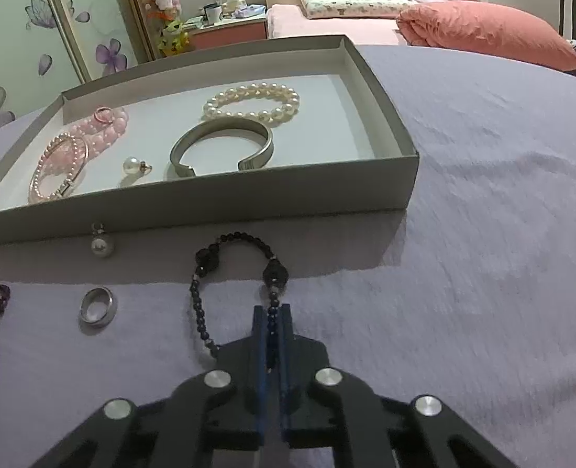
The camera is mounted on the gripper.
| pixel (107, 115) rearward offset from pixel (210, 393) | 0.19 meters |
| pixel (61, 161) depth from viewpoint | 0.23 meters |
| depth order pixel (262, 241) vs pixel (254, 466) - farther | pixel (262, 241) |
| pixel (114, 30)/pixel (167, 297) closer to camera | pixel (167, 297) |
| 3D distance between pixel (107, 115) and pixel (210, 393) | 0.29 meters |
